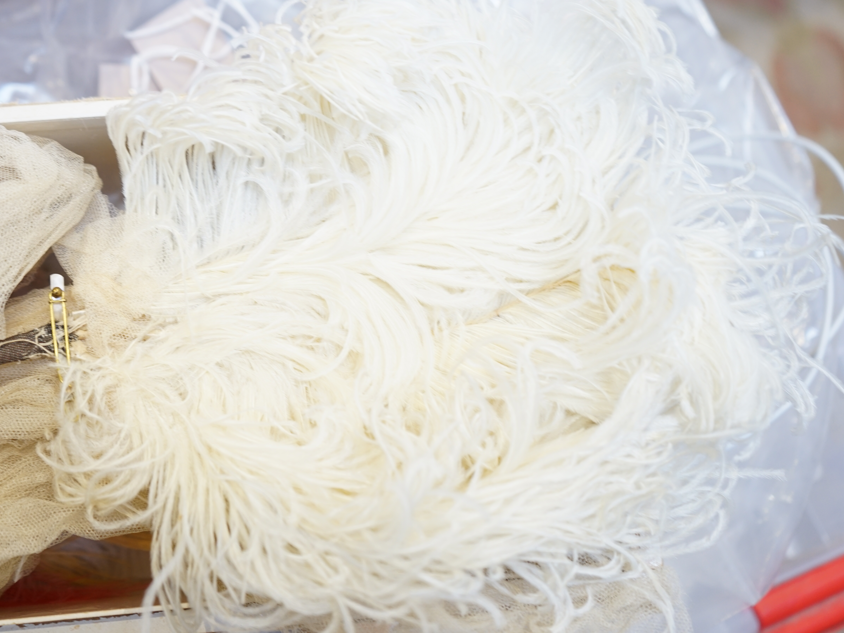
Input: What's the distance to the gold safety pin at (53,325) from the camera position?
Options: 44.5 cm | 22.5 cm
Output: 22.5 cm
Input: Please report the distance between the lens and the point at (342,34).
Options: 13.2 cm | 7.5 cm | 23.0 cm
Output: 23.0 cm
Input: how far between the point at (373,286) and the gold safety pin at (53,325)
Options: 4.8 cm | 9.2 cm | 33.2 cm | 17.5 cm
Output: 9.2 cm
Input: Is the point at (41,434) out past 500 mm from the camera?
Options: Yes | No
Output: No
